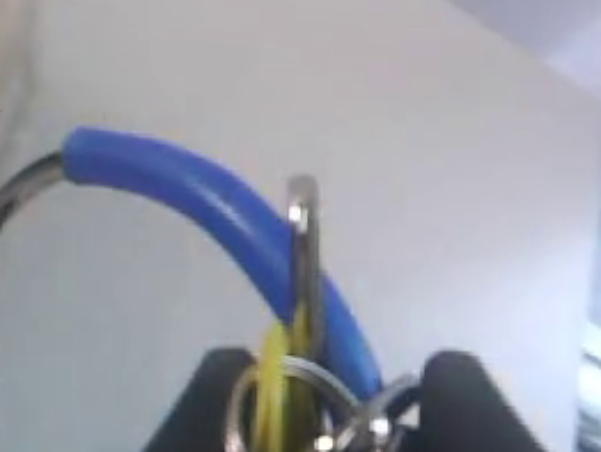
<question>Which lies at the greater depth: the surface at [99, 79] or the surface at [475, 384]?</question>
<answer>The surface at [99, 79]</answer>
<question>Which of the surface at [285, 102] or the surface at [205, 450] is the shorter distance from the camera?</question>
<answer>The surface at [205, 450]</answer>
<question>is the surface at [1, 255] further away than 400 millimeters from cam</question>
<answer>Yes</answer>
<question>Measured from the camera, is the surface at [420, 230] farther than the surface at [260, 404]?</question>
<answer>Yes</answer>
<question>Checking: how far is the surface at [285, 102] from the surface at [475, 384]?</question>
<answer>537 millimeters</answer>
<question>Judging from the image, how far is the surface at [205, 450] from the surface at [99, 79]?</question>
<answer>500 millimeters</answer>
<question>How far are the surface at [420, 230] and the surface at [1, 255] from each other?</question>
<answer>246 millimeters</answer>
